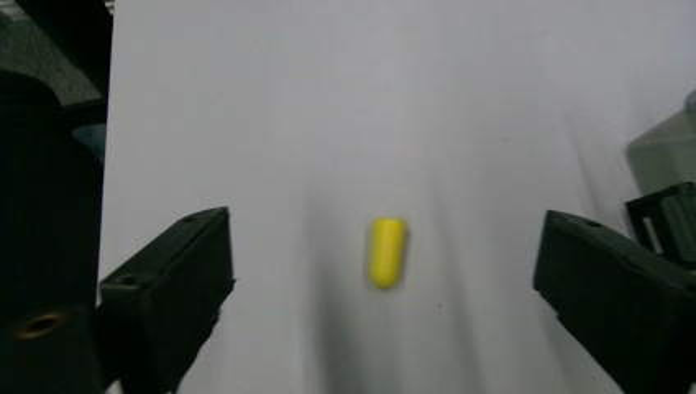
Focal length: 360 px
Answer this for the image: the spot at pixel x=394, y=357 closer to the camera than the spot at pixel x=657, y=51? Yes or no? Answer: Yes.
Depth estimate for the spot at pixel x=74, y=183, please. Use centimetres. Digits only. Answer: 17.9
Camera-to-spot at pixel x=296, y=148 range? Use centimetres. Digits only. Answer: 15.4
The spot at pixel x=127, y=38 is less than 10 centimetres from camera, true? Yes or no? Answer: No.
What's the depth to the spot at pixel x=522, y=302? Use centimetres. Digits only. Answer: 13.1
